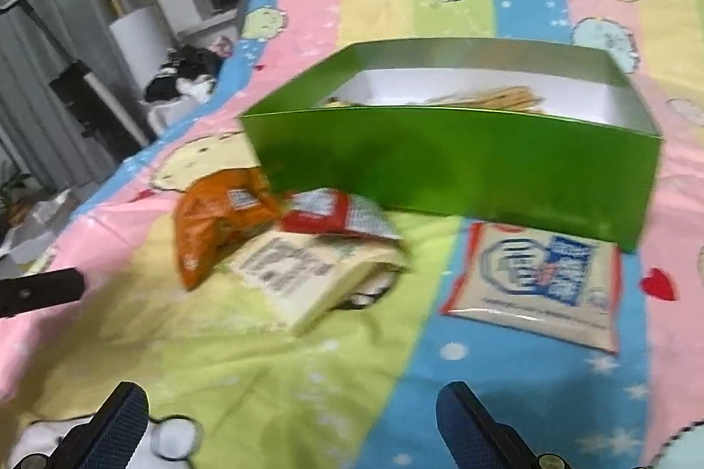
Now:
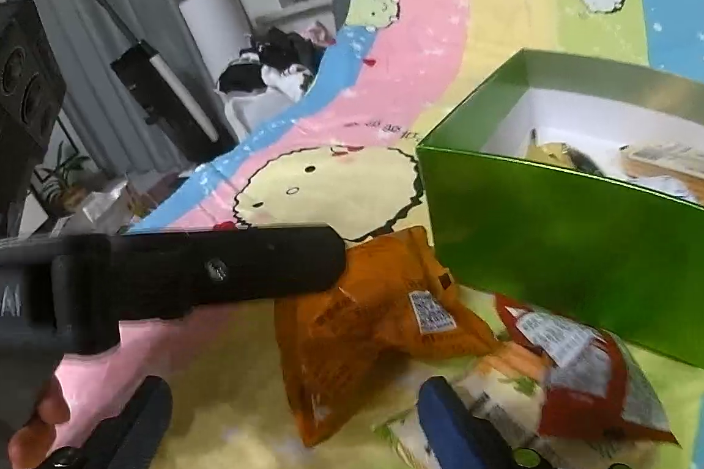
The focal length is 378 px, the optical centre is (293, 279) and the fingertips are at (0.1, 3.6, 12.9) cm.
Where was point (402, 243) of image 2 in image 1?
[235, 172]
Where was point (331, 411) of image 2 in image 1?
[197, 263]
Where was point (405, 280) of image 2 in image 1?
[229, 186]
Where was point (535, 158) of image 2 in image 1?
[327, 106]
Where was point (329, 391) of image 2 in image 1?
[193, 251]
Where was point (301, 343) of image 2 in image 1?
[178, 230]
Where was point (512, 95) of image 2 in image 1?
[342, 76]
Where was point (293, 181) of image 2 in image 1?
[192, 159]
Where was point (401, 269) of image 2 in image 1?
[228, 181]
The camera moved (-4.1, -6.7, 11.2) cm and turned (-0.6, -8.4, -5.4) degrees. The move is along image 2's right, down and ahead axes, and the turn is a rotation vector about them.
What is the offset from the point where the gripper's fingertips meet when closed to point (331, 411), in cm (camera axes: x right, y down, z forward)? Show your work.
Match in image 1: (197, 263)
Lens distortion: small
With the camera's turn undone = (197, 263) rotated by (0.6, 8.4, 5.4) degrees = (256, 253)
Parallax in y = 253 - 411 = -158 px
Pixels from centre = 253 - 279 = -26 px
Depth = (focal length * move down - pixels from centre * move ahead) / parallax = (378 * (-6.7) - (-26) * 11.2) / (-158) = (-2532.6 - (-291.2)) / (-158) = -2241.4 / (-158) = 14.2 cm
Right of the camera ≈ 1.5 cm
Down from the camera ≈ 5.2 cm
From the fingertips = (right, down, depth) - fingertips = (1.5, 5.2, 14.2) - (0.1, 3.6, 12.9) = (1.4, 1.6, 1.3) cm
Between the fingers? maybe
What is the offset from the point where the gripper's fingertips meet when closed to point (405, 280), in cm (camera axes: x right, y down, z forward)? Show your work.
Match in image 1: (229, 186)
Lens distortion: small
With the camera's turn undone = (229, 186) rotated by (0.6, 8.4, 5.4) degrees = (294, 180)
Parallax in x = 294 - 405 = -111 px
Pixels from centre = 294 - 293 = 1 px
Depth = (focal length * move right - pixels from centre * move ahead) / parallax = (378 * (-4.1) - 1 * 11.2) / (-111) = (-1549.8 - 11.2) / (-111) = -1561 / (-111) = 14.1 cm
Right of the camera = (x - centre x) * depth / focal length = (405 - 293) * 14.1 / 378 = 4.2 cm
Down from the camera = (y - centre y) * depth / focal length = (280 - 279) * 14.1 / 378 = 0.0 cm
From the fingertips = (right, down, depth) - fingertips = (4.2, 0.0, 14.1) - (0.1, 3.6, 12.9) = (4.1, -3.6, 1.2) cm
Between the fingers? no
